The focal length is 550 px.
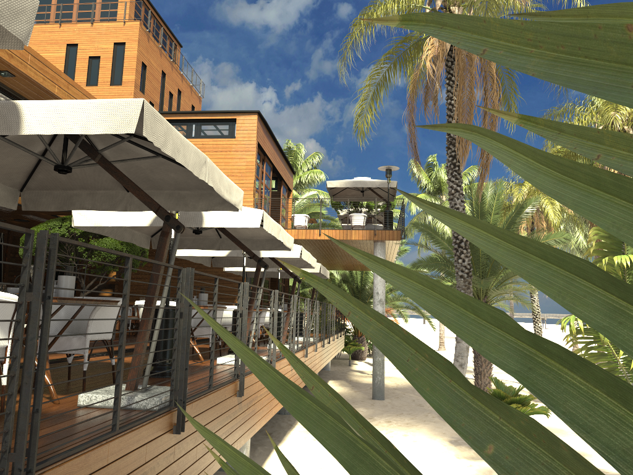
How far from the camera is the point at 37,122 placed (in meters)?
3.17

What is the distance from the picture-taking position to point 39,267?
7.26 feet

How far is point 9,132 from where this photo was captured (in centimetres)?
319

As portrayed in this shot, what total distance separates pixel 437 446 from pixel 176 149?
349 inches

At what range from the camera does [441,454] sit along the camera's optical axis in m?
9.98

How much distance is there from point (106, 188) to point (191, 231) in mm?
3198

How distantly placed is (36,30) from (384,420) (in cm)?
2665

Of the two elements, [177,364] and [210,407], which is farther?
[210,407]

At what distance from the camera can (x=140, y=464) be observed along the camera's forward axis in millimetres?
3259

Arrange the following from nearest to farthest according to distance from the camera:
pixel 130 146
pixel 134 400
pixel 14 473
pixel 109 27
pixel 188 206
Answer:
1. pixel 14 473
2. pixel 134 400
3. pixel 130 146
4. pixel 188 206
5. pixel 109 27

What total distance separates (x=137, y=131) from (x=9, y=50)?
2107 mm

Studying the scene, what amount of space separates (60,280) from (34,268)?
6.60ft

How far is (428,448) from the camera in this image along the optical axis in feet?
33.7

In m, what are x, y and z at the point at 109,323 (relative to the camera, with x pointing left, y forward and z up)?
(1.84, 4.87, -0.86)

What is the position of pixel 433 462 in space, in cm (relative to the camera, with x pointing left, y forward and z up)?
(-201, 941, -404)

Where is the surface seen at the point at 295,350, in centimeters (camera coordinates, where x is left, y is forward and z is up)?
(37, 976, -221)

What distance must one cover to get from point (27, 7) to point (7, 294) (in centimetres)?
207

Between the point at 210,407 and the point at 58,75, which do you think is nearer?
the point at 210,407

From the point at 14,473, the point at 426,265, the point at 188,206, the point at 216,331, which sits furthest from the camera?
the point at 426,265

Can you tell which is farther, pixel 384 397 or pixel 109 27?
pixel 109 27

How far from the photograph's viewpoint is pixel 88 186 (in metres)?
5.56

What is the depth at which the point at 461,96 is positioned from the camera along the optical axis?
12.8 meters

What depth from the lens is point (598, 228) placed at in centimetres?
688
